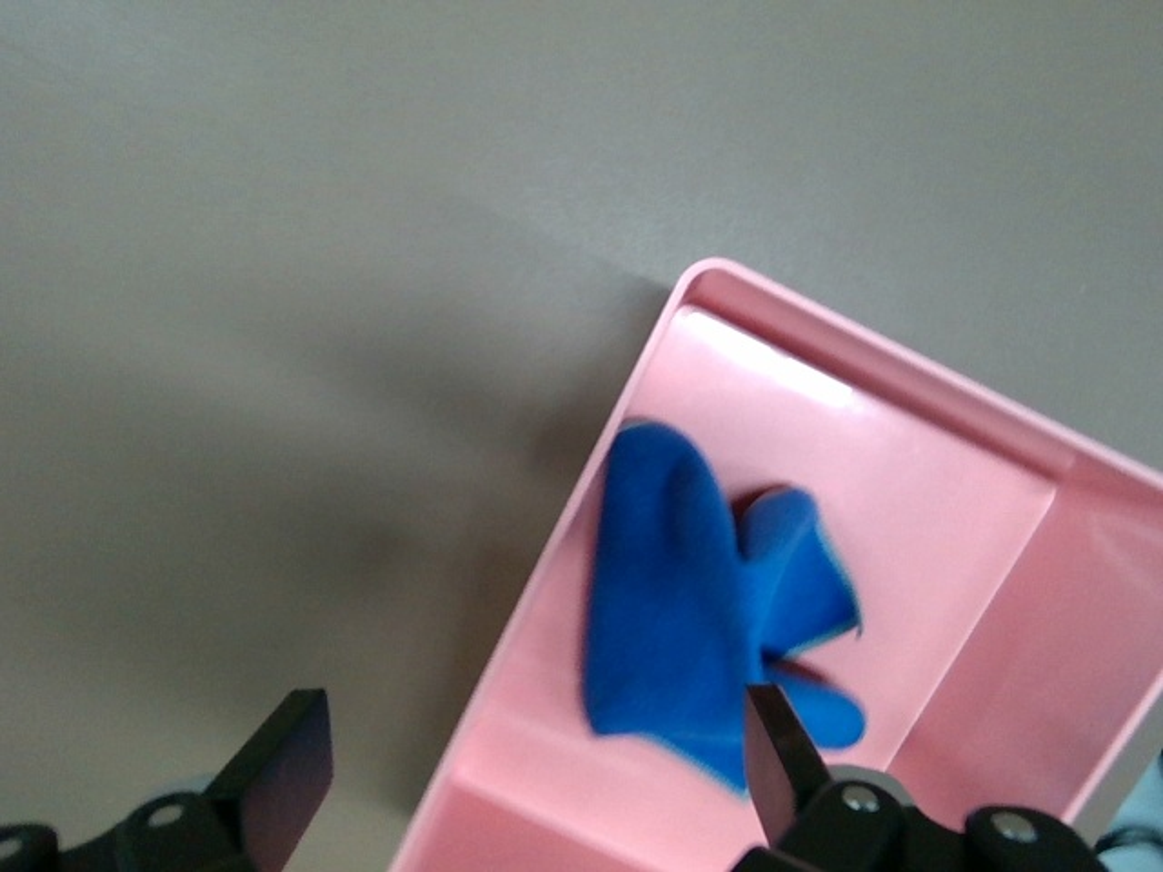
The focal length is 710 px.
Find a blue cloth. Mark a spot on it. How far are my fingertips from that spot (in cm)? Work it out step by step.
Where the fingertips would meet: pixel (539, 694), depth: about 16.4 cm
Blue cloth: pixel (700, 600), depth: about 31.0 cm
Forward = object depth - fingertip depth = 31.0 - 16.4 = 14.6 cm
Right of the fingertips: about 6.1 cm
Down from the fingertips: about 1.1 cm
Total distance = sqrt(forward^2 + right^2 + down^2) = sqrt(14.6^2 + 6.1^2 + 1.1^2) = 15.9 cm
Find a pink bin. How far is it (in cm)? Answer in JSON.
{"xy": [1000, 540], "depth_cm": 36.4}
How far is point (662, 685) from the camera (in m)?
0.333
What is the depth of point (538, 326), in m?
0.358
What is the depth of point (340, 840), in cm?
41.2
